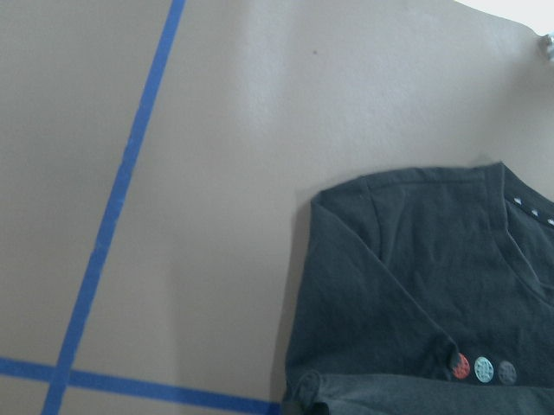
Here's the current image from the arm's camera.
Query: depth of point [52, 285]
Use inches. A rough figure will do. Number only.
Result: 10
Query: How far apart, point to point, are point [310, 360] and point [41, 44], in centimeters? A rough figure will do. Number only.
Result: 30
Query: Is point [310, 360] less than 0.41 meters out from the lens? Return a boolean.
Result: True
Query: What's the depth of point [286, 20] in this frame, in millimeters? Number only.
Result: 352
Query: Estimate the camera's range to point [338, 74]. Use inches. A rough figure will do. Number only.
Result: 14
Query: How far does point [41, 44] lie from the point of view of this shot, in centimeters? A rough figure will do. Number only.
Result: 29
